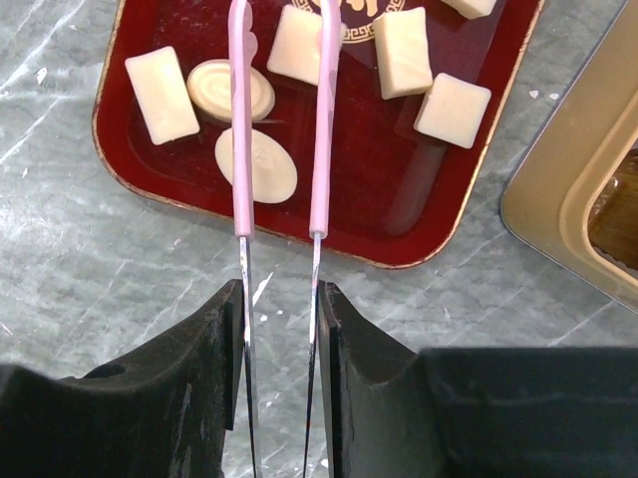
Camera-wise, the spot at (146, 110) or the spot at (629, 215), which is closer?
the spot at (146, 110)

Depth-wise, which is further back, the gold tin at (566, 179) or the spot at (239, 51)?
the gold tin at (566, 179)

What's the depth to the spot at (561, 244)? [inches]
7.4 in

